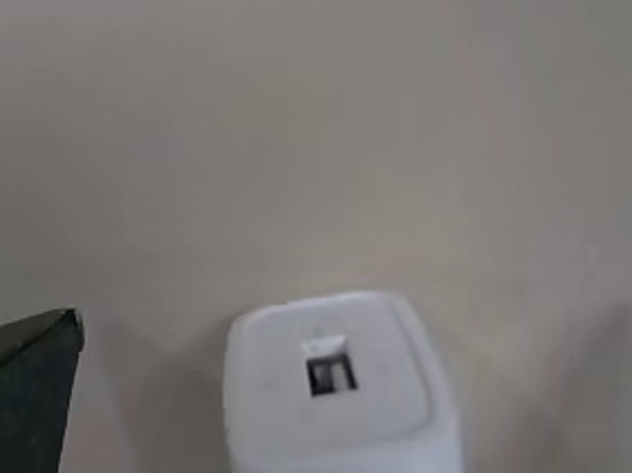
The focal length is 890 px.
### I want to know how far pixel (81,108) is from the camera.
About 10.3 cm

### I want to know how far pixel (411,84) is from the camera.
About 10.4 cm

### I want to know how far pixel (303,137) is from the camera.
About 10.5 cm

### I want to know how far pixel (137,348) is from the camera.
About 10.9 cm

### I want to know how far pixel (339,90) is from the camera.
About 10.4 cm

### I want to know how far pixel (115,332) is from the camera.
About 10.9 cm

